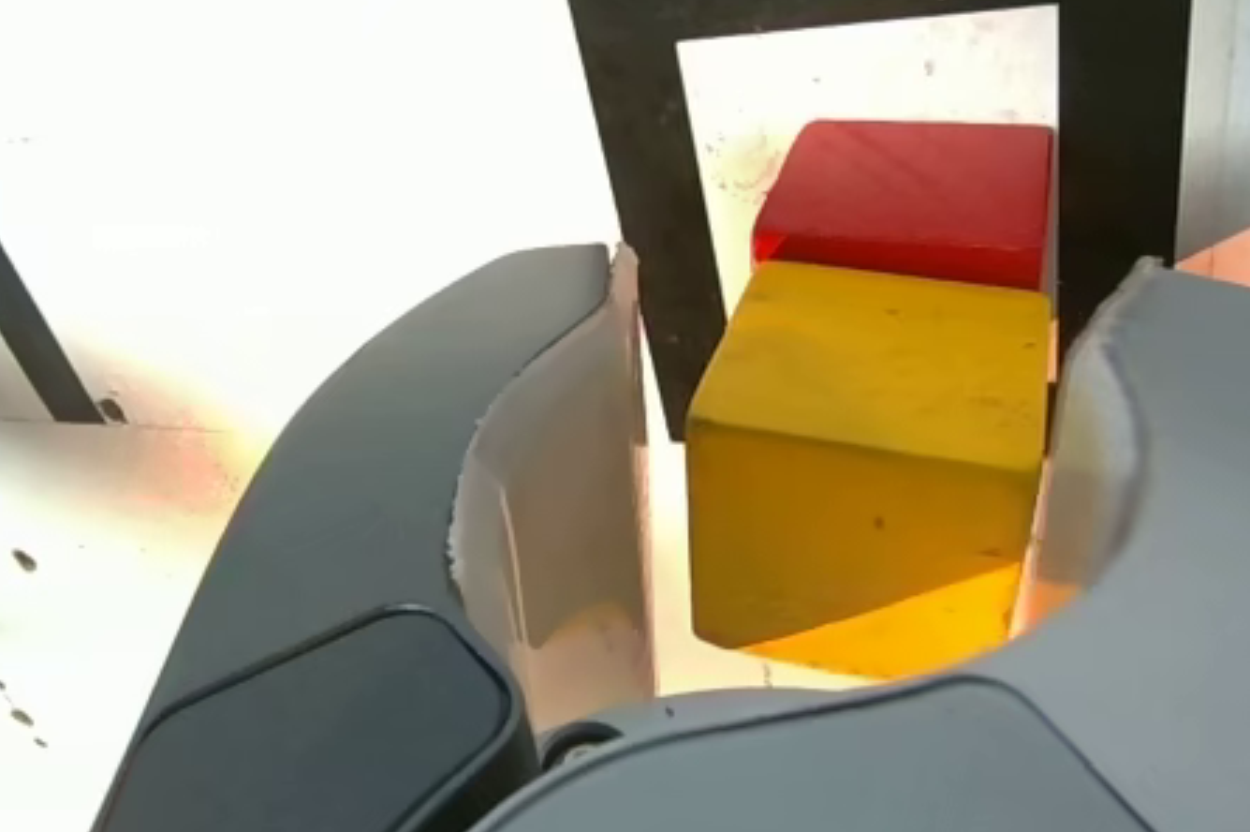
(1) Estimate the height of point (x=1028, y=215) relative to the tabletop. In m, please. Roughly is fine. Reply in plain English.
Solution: Its height is 0.03 m.
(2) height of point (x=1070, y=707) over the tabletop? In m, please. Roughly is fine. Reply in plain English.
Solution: It's 0.13 m up.
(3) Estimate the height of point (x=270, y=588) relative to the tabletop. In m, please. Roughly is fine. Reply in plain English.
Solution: It's 0.14 m up.
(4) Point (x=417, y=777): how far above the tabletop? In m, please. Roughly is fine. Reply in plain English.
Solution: It's 0.15 m up.
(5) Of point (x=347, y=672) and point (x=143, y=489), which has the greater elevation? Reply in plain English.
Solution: Point (x=347, y=672) is higher.
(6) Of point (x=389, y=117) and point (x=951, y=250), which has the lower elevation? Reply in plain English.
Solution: It's point (x=389, y=117).
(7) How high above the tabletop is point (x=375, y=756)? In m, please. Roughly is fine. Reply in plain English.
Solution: It's 0.15 m up.
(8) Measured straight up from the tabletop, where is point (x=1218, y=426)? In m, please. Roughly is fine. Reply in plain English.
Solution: Its height is 0.10 m.
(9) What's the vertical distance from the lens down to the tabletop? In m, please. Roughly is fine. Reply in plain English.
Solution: The camera is at 0.18 m.
